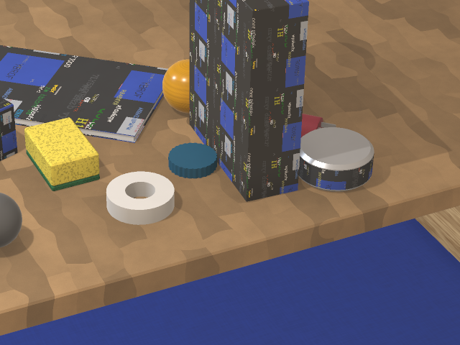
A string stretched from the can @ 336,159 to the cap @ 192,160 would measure 0.16m.
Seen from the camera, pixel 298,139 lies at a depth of 1.32m.
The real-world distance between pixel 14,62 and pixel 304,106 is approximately 0.37m.
